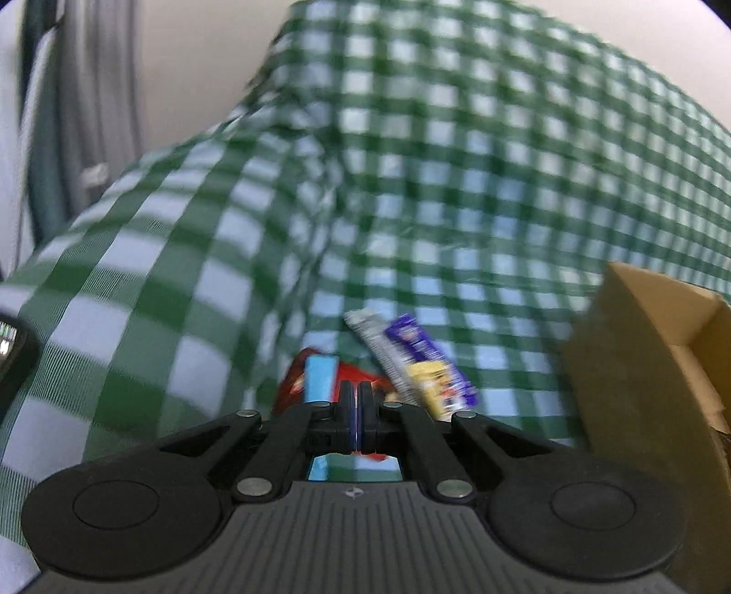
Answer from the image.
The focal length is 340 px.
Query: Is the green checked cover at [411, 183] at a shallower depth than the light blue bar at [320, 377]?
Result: No.
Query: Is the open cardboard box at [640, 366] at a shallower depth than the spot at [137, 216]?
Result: No.
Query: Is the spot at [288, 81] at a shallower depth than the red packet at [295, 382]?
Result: No.
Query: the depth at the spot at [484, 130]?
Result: ~40.4 centimetres.
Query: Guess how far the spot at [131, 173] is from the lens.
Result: ~23.7 centimetres.
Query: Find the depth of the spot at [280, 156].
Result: ~32.2 centimetres.
